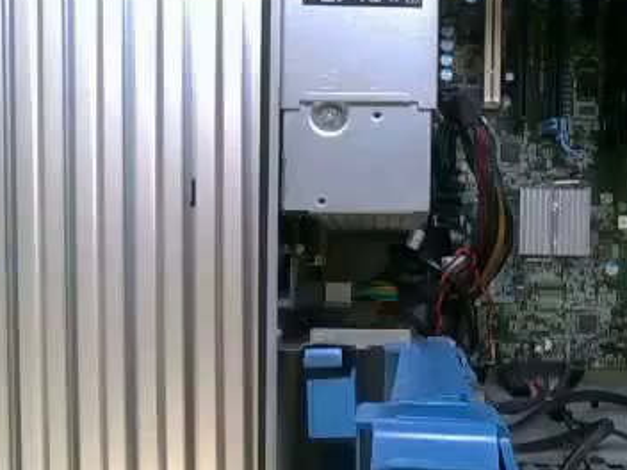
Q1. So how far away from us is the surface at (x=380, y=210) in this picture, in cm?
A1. Its depth is about 30.1 centimeters.

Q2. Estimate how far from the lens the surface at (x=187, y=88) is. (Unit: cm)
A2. About 48.2 centimeters.

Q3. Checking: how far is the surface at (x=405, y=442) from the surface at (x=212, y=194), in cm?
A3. Best guess: 39.2 centimeters.

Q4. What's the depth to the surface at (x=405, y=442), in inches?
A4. The depth is 3.8 inches.

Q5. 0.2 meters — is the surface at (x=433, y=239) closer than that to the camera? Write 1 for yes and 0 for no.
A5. 0

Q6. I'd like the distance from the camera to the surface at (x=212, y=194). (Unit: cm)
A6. Close to 47.6 centimeters.

